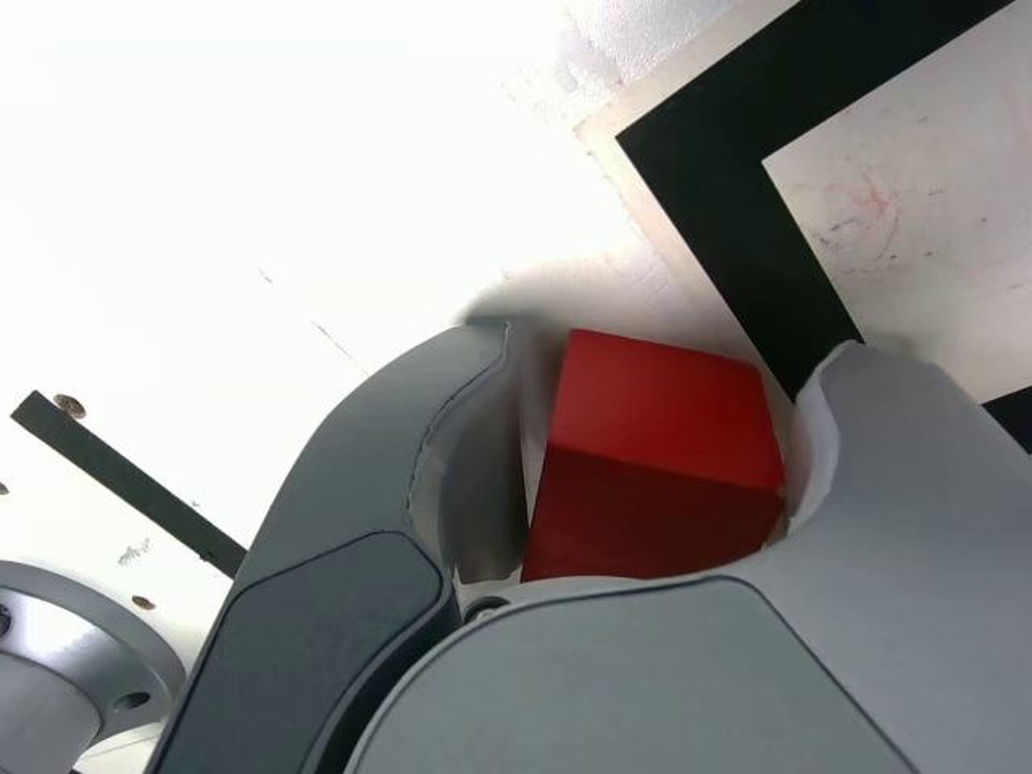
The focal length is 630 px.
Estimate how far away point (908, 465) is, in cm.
7.4
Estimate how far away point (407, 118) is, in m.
0.116
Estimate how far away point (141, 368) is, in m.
0.167
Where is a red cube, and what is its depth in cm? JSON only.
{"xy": [661, 476], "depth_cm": 10.3}
